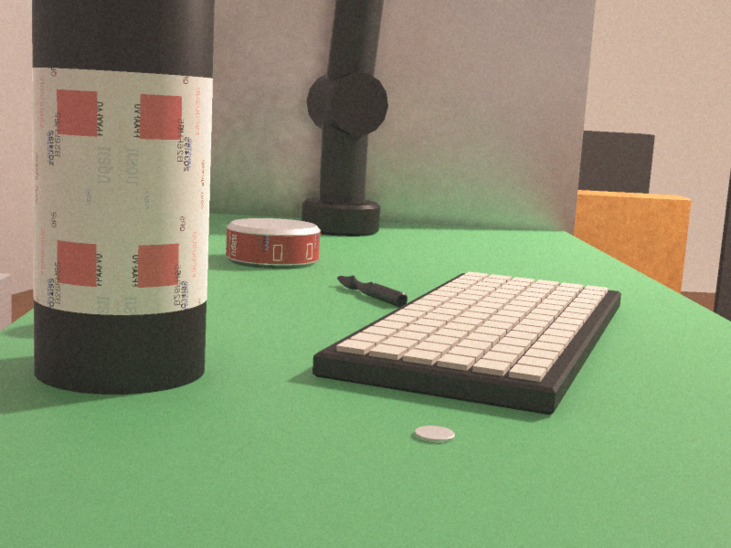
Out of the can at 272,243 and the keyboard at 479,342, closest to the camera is the keyboard.
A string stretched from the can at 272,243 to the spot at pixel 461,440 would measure 431 mm.
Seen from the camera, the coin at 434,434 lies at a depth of 429 mm.
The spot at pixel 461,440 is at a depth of 429 mm.
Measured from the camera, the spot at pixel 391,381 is 498 mm away.
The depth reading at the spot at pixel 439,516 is 348 mm.
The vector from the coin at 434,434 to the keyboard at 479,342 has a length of 123 mm.
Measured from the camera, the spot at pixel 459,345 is 532 mm away.
